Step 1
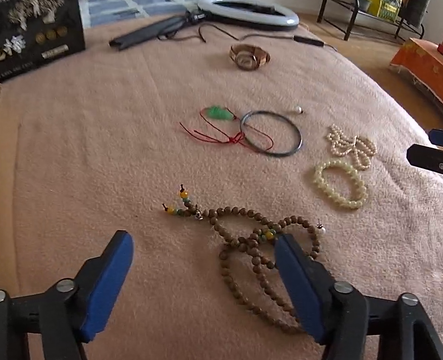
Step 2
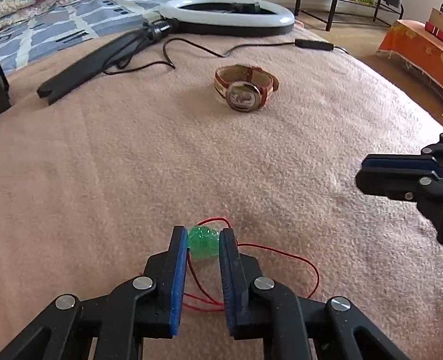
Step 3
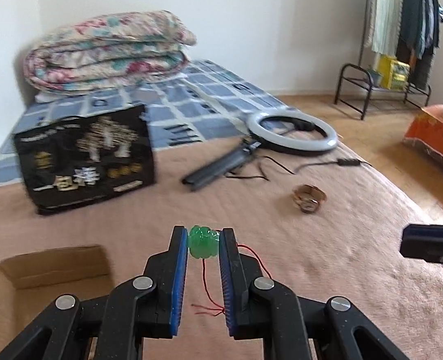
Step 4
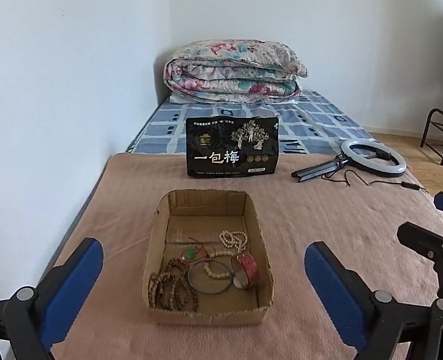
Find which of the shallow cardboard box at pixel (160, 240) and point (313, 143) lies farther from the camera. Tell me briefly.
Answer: It's point (313, 143).
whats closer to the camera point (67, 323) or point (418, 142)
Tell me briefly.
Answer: Point (67, 323) is nearer.
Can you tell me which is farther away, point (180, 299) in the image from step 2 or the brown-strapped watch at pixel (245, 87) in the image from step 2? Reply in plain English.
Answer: The brown-strapped watch at pixel (245, 87) in the image from step 2, by depth.
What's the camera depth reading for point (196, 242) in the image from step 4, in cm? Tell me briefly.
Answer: Approximately 44.8 cm.
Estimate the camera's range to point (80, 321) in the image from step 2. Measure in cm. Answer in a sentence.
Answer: Point (80, 321) in the image from step 2 sits about 5.9 cm away.
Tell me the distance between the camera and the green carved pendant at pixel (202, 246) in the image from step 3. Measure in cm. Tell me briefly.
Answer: I'd estimate 13.7 cm.
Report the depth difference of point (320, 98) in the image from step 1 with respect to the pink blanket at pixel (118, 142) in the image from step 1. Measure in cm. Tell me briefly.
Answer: About 9.1 cm further away.
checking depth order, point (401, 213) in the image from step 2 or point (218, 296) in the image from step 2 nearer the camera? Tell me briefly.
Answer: Going with point (218, 296) in the image from step 2.
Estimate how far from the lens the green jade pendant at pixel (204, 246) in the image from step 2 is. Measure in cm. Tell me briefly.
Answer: It's roughly 13.3 cm from the lens.
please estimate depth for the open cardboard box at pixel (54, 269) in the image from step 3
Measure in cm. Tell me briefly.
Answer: It's roughly 25.1 cm from the lens.
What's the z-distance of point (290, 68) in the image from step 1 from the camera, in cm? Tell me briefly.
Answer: Close to 36.7 cm.
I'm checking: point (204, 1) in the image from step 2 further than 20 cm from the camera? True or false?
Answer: true
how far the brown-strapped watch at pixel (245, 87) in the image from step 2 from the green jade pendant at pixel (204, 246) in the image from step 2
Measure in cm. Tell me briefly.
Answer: It's about 14.5 cm.
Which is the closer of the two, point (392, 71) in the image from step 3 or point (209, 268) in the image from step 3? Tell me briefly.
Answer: Point (209, 268) in the image from step 3, it seems.
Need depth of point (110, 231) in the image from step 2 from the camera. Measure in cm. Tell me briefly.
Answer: It's 14.1 cm away.
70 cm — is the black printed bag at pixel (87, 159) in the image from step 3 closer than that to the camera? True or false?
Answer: true
